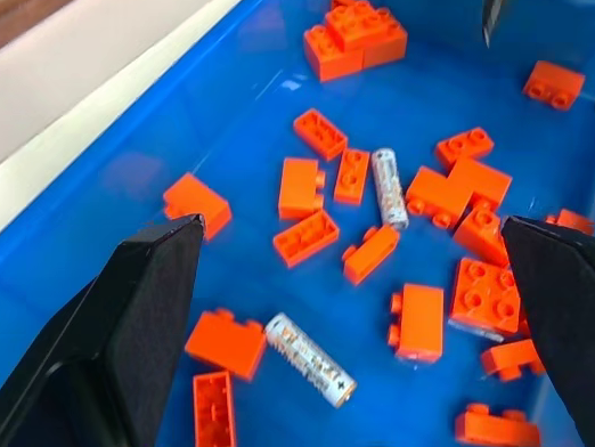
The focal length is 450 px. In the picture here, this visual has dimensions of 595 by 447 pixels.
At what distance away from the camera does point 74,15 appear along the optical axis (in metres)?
0.32

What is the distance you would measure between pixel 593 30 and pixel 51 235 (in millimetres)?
301

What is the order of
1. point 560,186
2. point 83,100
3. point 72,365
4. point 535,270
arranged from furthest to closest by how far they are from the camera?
1. point 83,100
2. point 560,186
3. point 535,270
4. point 72,365

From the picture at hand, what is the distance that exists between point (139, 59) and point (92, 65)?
0.101 feet

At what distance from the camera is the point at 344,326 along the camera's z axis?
205mm

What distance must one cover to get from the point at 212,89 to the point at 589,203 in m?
0.21

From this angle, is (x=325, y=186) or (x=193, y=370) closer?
(x=193, y=370)

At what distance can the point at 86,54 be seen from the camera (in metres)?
0.30

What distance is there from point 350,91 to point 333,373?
17.2 centimetres

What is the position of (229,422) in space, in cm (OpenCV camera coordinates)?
(-2.7, 7.9, 18.1)

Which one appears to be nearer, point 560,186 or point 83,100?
point 560,186

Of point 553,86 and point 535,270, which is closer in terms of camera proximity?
point 535,270

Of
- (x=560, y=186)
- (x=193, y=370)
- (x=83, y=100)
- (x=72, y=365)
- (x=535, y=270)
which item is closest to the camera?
(x=72, y=365)

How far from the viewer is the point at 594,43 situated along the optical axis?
0.824ft

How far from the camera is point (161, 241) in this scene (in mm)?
80

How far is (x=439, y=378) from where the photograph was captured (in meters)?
0.19

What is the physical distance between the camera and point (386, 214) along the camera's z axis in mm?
223

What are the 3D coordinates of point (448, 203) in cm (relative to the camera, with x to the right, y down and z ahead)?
(7.5, -1.0, 22.1)

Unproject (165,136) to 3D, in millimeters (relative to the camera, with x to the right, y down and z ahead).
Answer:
(-63, -42, 218)

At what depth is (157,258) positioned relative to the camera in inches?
3.02

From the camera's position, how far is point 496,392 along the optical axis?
0.616ft

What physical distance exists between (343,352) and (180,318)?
0.13 m

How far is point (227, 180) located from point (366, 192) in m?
0.07
